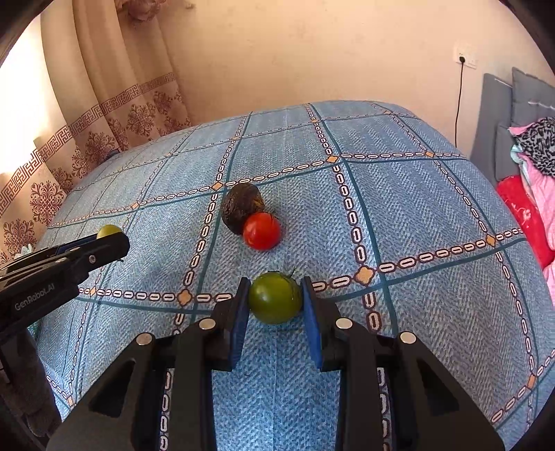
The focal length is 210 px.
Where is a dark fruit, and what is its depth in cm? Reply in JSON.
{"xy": [243, 201], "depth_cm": 15.5}
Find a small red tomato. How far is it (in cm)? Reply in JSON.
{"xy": [261, 229], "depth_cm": 14.8}
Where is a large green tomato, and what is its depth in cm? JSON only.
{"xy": [274, 295], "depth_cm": 10.5}
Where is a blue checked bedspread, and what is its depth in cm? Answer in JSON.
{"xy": [398, 230], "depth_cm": 14.0}
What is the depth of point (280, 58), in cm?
75.1
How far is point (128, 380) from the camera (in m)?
0.045
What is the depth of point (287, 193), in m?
0.195
